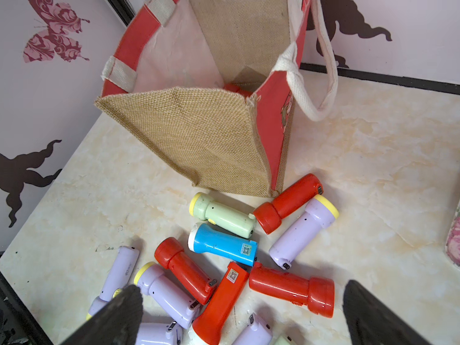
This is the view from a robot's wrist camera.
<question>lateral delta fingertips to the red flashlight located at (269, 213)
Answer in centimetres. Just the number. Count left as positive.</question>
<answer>-4.2</answer>
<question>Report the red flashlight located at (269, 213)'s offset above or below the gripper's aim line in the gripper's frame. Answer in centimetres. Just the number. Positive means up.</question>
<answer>-11.1</answer>
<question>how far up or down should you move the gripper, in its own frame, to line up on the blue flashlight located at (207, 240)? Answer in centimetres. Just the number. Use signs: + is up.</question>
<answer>-15.8</answer>
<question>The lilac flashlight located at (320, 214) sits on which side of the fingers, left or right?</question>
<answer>right</answer>
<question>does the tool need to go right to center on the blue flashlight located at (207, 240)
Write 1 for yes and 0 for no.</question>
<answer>0</answer>
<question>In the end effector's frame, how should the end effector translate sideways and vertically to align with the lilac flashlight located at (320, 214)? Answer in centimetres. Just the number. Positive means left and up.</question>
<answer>(-11.8, -10.1)</answer>
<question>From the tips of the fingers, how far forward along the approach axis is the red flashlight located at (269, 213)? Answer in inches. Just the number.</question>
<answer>8.5</answer>
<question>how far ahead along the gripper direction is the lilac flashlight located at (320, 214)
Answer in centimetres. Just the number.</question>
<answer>19.8</answer>
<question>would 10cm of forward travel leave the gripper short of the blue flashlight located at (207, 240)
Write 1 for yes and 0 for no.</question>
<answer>1</answer>
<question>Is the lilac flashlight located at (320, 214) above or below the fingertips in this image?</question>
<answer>above</answer>
